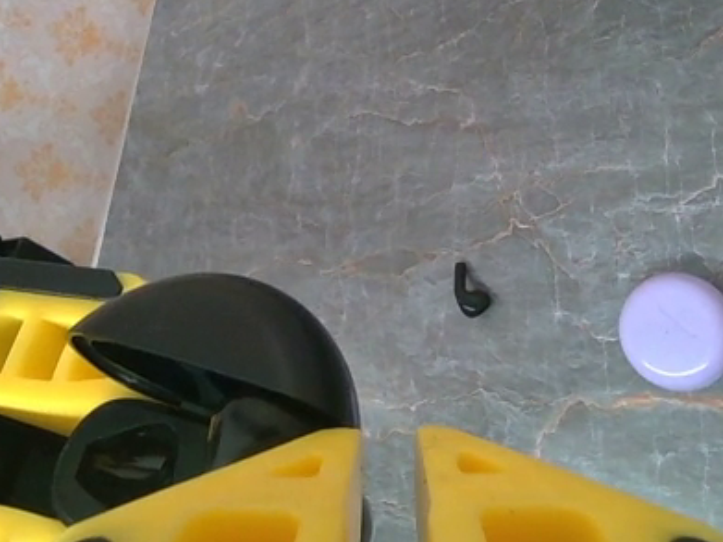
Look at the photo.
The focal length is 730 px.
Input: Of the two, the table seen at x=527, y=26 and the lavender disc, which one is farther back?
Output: Of the table and the lavender disc, the one farther from the camera is the table.
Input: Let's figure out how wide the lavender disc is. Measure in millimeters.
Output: The lavender disc is approximately 48 mm in width.
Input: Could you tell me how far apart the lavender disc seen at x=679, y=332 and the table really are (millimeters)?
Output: Measured point to point, the lavender disc and the table are 182 mm apart.
